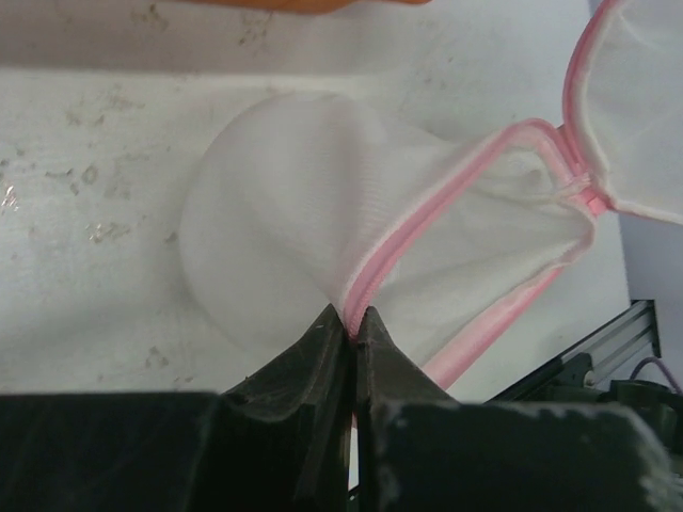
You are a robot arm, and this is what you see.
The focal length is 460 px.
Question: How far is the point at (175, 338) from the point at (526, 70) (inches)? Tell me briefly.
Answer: Just about 18.4 inches.

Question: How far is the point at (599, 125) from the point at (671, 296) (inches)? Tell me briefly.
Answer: Just about 22.8 inches.

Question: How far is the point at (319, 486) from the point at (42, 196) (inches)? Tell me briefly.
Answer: Just about 9.7 inches.

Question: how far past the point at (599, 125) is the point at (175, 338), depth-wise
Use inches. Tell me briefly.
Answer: About 2.9 inches further away.

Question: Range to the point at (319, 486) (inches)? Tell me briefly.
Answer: About 3.0 inches.

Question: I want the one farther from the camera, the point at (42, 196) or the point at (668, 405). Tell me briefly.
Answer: The point at (668, 405) is deeper.

